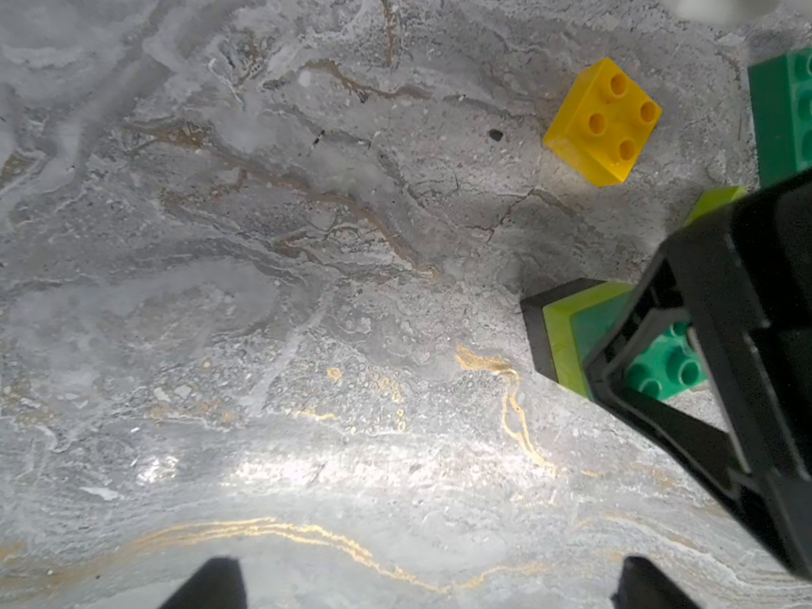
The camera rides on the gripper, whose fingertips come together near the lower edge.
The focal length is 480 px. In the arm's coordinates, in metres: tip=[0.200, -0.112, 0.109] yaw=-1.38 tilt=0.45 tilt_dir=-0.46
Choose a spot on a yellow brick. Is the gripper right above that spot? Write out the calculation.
Yellow brick: pixel (606, 118)
Going straight down, the gripper lands at: (360, 424)
Offset right in the image ≈ 0.090 m
Offset up in the image ≈ 0.110 m
Image right, in the arm's axes = (cos(yaw), sin(yaw)) = (cos(-1.38), sin(-1.38)) = (0.190, -0.982)
Image up, in the arm's axes = (-sin(yaw), cos(yaw)) = (0.982, 0.190)
Move = offset right · image right + offset up · image up = 0.090 · (0.190, -0.982) + 0.110 · (0.982, 0.190) = (0.125, -0.067) m
Target = tip + move = (0.200, -0.112) + (0.125, -0.067) = (0.325, -0.179) m
Length of the move = √(0.125² + (-0.067)²) = 0.142 m
Lined up (within 0.02 m)? 0.142 ≥ 0.02, so no
